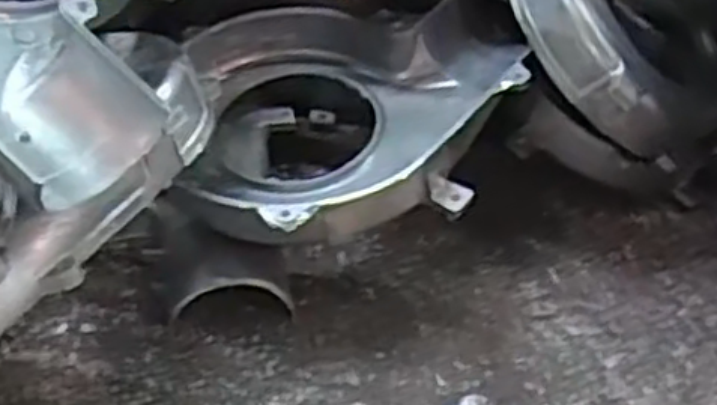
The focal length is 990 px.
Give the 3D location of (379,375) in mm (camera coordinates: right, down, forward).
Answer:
(9, 77, 442)

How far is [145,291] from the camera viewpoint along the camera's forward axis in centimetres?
46.5

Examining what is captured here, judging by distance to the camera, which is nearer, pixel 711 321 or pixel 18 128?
pixel 18 128

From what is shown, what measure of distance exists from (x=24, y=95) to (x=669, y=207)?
35.2 centimetres

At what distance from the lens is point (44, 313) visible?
0.45 m

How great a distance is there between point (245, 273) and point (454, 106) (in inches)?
5.29

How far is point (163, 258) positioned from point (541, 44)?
0.684 ft

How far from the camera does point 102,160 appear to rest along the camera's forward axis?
329 millimetres

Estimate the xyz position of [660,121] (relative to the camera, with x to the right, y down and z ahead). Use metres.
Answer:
(0.145, -0.039, 0.477)

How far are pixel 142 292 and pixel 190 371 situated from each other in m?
0.05

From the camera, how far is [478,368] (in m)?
0.45

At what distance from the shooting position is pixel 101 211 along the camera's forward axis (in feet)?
1.19

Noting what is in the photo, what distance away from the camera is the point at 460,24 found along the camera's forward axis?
525mm

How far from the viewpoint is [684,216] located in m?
0.54

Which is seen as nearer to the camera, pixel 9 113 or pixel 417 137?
pixel 9 113

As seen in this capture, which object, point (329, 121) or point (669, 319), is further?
point (329, 121)

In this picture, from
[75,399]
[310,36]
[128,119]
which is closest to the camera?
[128,119]

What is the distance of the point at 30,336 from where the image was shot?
0.44 metres

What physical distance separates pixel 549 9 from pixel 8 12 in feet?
0.80

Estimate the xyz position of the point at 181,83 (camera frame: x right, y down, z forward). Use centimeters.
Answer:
(-7.3, -4.9, 40.9)

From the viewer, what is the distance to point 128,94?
0.33m

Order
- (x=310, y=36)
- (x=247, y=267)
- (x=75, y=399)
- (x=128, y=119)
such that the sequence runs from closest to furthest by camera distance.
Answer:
1. (x=128, y=119)
2. (x=75, y=399)
3. (x=247, y=267)
4. (x=310, y=36)

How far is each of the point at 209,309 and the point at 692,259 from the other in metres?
0.25
